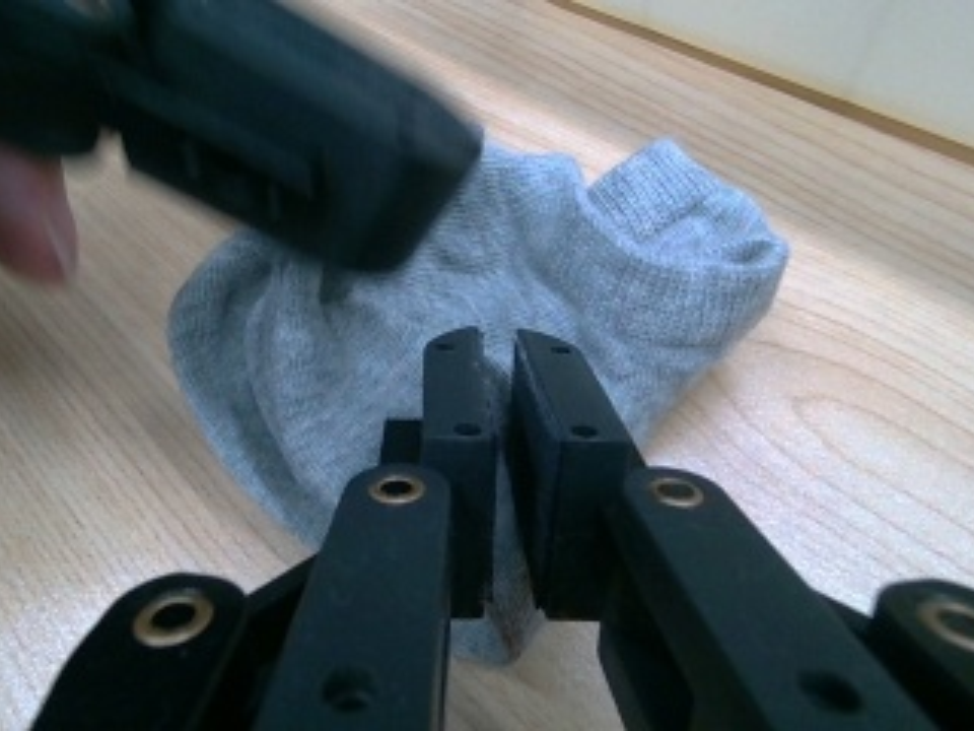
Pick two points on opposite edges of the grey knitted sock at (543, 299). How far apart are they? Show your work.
Actual size ≈ 9.2 cm
Edges: (195, 408), (767, 230)
Size in pixels = √((767 - 195)² + (408 - 230)²) = 599 px
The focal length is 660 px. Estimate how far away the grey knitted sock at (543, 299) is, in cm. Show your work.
Distance = focal length × actual size / size in pixels = 660 × 9.2 / 599 = 10.1 cm
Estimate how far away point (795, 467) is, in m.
0.114
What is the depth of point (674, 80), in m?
0.177
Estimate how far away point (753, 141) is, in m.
0.161
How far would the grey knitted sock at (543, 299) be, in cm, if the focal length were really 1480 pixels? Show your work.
Distance = focal length × actual size / size in pixels = 1480 × 9.2 / 599 = 22.7 cm
